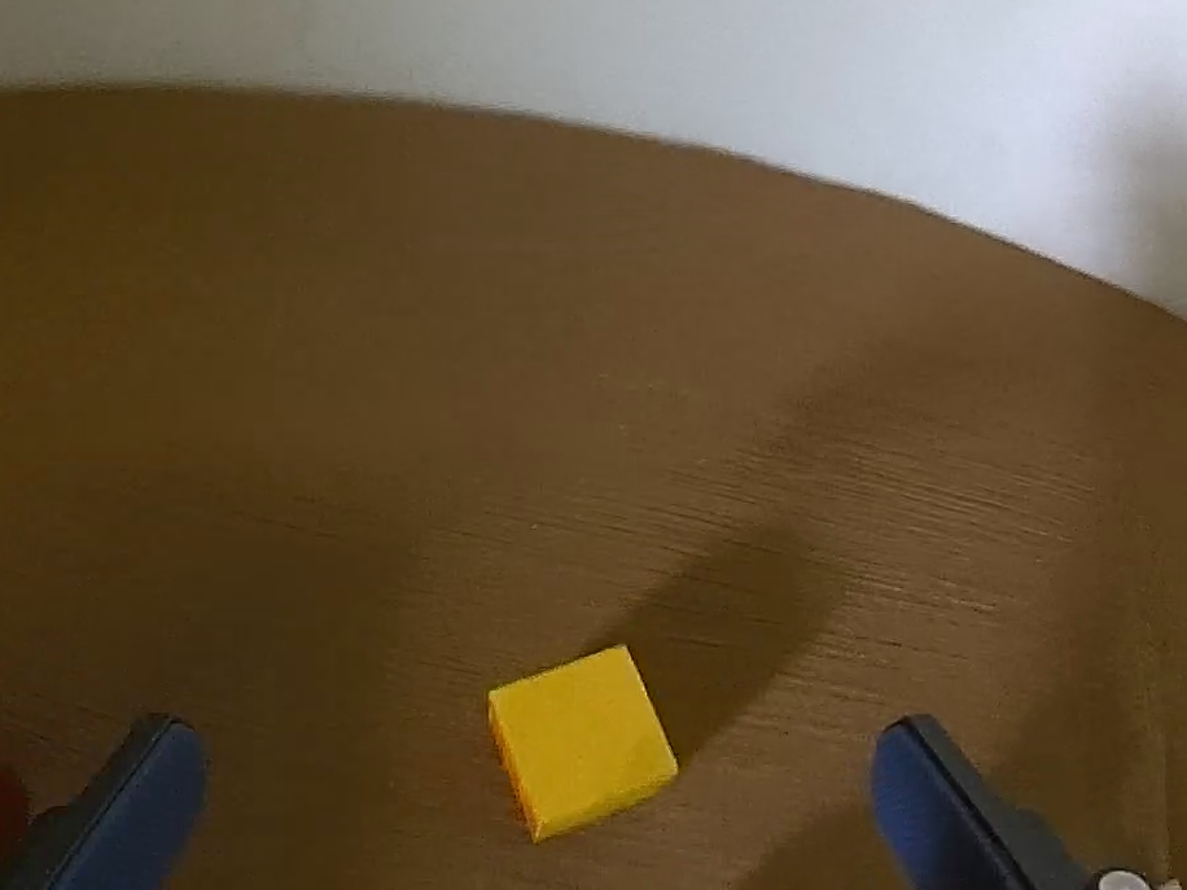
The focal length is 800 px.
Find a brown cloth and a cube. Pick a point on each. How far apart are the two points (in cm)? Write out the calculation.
Brown cloth: pixel (281, 422), depth ≈ 23.1 cm
Cube: pixel (577, 732), depth ≈ 16.4 cm
Gap across the image ≈ 11.1 cm
Depth gap = 23.1 - 16.4 = 6.7 cm
Straight-line distance = √(gap across the image² + depth gap²) = √(11.1² + 6.7²) = 13.0 cm
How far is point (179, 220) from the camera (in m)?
0.274
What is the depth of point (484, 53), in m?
0.305
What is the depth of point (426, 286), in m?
0.263
